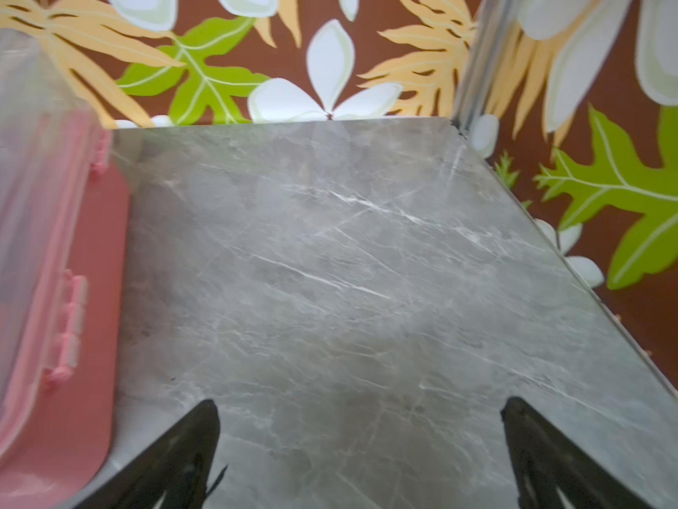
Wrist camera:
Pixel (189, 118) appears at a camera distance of 0.425 meters.
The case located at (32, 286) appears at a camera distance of 0.144 meters.
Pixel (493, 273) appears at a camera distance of 0.246 meters.
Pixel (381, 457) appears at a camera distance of 0.164 meters.
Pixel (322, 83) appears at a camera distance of 0.417 meters.
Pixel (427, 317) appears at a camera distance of 0.220 meters.
